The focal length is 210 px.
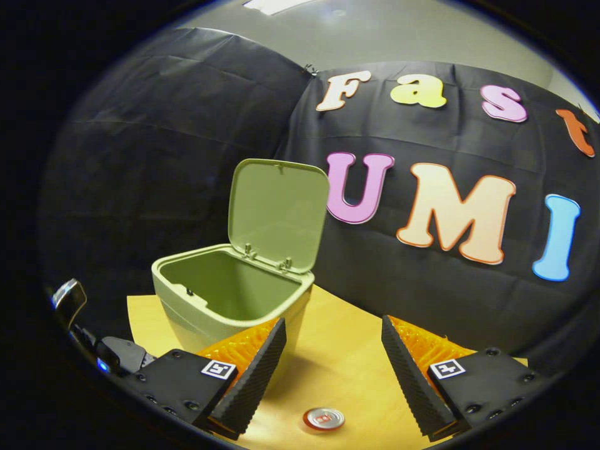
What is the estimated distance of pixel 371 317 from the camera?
64.2 centimetres

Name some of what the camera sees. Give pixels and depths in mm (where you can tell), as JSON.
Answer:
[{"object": "can", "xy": [323, 419]}, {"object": "lid", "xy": [278, 212], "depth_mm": 337}, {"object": "bin", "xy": [230, 307], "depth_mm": 407}]

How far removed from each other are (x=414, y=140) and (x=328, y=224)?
1.689 feet

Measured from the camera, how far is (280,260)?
360 mm

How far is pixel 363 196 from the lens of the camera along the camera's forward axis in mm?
702

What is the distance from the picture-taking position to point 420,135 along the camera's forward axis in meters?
0.53

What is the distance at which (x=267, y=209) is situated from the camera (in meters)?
0.34

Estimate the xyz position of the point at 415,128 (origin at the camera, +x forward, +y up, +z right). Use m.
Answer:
(0.538, 0.404, 0.392)

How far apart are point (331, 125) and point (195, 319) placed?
938mm

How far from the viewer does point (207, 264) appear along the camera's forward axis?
0.35m

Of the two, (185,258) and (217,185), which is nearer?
(185,258)

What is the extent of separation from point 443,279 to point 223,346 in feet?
2.10

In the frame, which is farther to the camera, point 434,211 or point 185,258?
point 434,211

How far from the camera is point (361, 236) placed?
714 millimetres

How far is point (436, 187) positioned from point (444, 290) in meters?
0.39

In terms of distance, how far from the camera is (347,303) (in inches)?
29.35

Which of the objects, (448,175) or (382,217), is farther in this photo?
(382,217)

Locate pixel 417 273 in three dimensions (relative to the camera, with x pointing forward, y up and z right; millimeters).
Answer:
(550, -182, 380)
